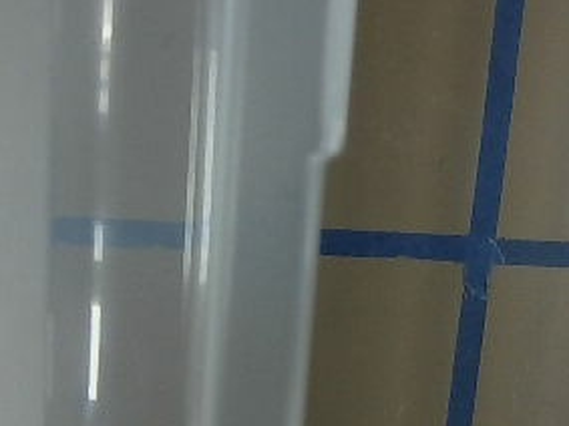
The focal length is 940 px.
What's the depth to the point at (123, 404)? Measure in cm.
34.7 cm
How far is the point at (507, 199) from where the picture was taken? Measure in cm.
32.9 cm
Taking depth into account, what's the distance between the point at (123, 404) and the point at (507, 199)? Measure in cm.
15.6 cm
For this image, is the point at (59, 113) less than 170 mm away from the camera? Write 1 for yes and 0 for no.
0
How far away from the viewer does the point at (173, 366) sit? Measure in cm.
34.3 cm
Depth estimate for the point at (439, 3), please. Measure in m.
0.309 m
